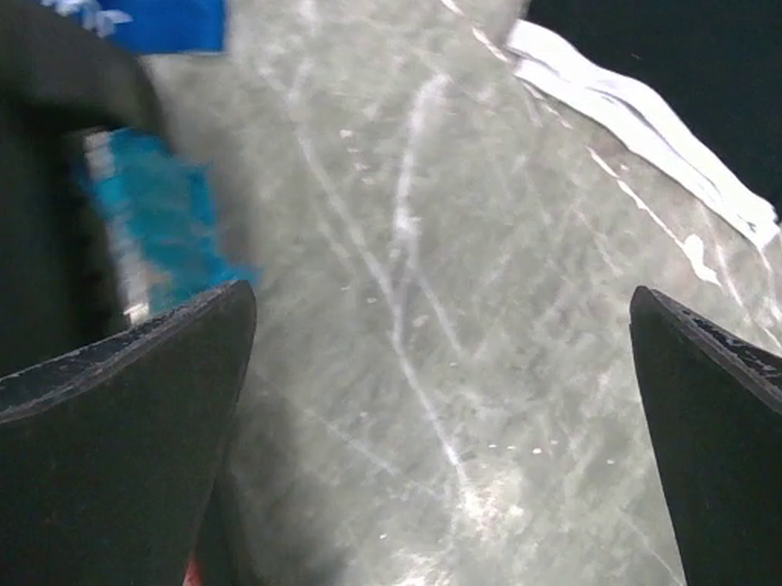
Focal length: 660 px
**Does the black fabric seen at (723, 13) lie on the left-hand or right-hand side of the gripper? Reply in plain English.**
With respect to the fingers, the black fabric seen at (723, 13) is located on the right.

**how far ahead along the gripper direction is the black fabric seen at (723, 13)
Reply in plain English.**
Looking down the gripper's axis, the fingertips are behind the black fabric seen at (723, 13) by 0.291 meters.

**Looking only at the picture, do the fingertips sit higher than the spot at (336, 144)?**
No.

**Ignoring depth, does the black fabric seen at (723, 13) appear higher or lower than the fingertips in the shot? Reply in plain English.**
The black fabric seen at (723, 13) is higher in the shot.

